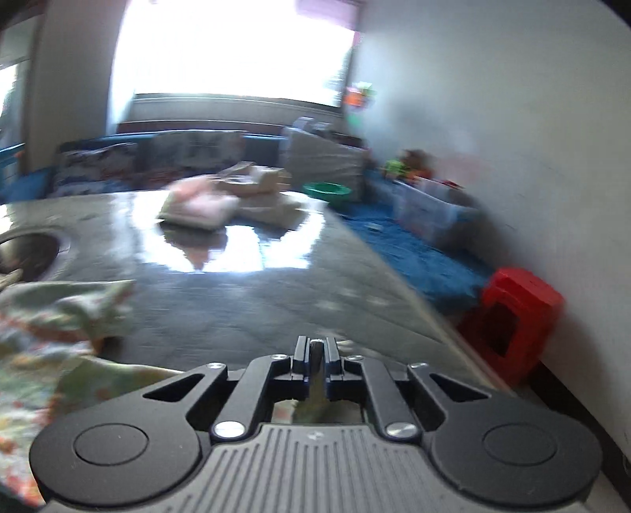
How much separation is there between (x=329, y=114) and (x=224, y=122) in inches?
30.88

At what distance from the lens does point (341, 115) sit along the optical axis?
2.108 metres

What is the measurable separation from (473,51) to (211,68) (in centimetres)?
209.7

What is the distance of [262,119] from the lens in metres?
1.793

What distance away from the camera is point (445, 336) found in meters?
0.254

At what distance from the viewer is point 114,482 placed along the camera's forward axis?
0.033 m

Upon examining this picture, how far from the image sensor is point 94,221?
1.080 ft

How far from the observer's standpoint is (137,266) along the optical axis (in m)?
0.263

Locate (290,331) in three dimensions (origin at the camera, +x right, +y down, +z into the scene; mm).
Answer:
(-20, 47, 231)

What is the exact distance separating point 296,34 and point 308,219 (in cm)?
264.6

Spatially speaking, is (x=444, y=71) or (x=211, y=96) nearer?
(x=444, y=71)

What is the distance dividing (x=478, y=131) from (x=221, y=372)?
5.440ft

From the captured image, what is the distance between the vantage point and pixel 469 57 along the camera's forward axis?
3.798 feet

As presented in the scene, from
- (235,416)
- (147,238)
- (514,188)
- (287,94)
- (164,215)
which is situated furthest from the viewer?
(287,94)

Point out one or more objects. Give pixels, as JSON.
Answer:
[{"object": "red stool", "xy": [517, 312]}]

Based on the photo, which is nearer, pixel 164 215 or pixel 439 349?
pixel 439 349

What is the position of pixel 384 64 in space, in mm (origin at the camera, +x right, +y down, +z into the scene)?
(544, -1635, 1834)

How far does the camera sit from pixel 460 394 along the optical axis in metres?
0.071
